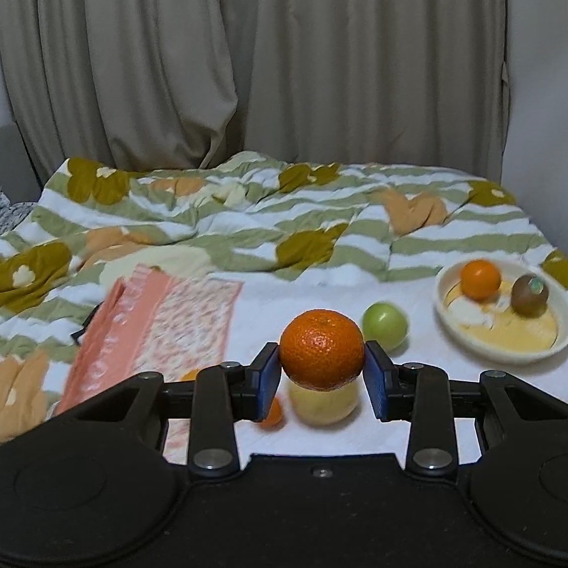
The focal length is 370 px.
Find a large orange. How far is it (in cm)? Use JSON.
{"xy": [320, 343], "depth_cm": 13.3}
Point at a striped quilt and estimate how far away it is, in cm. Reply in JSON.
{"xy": [3, 316], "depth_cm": 68.5}
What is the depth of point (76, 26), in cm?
101.4
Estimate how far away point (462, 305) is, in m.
0.470
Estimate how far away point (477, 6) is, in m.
1.141
